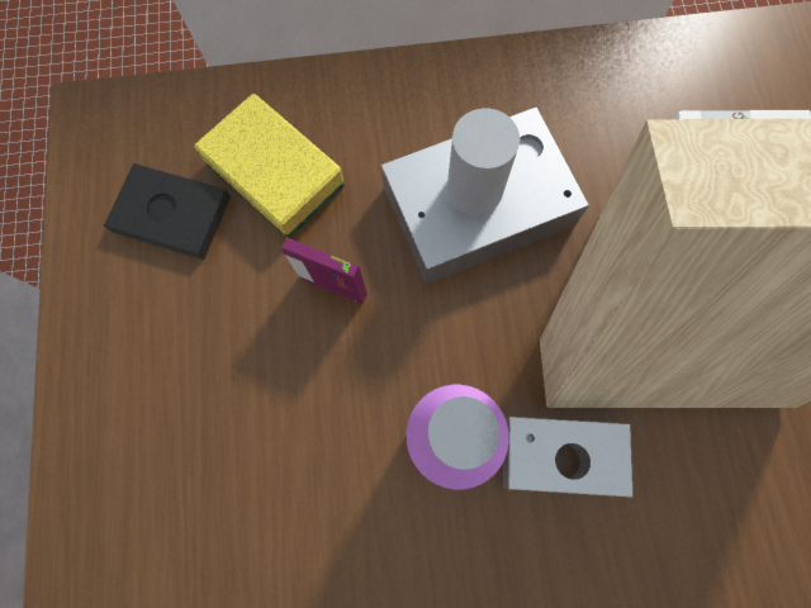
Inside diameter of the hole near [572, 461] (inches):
0.8
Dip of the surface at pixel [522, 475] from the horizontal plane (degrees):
0
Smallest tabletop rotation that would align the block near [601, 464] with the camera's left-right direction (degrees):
4
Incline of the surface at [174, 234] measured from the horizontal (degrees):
0
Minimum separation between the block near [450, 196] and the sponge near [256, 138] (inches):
1.1
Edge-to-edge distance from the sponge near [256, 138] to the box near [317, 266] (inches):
1.0
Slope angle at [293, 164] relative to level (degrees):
0
